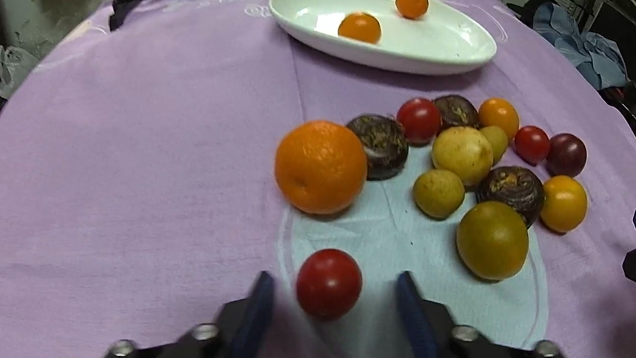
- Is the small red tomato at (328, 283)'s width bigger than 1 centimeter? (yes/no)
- yes
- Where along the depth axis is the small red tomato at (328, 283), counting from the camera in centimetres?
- approx. 10.7 centimeters
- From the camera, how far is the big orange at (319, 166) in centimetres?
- approx. 12.5 centimeters
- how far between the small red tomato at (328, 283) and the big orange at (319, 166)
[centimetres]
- approx. 4.9 centimeters
